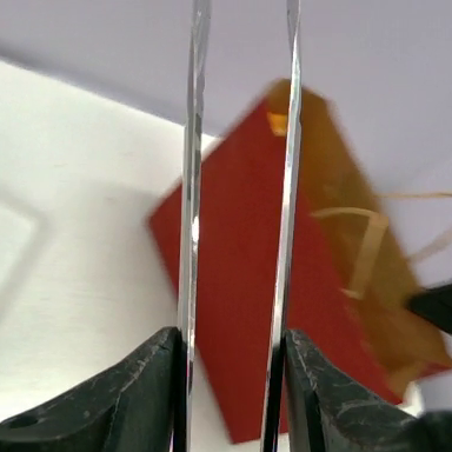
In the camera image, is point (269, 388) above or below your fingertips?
below
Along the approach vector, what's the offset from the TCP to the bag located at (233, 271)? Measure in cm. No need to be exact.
25
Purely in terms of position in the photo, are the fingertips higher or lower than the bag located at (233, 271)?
lower
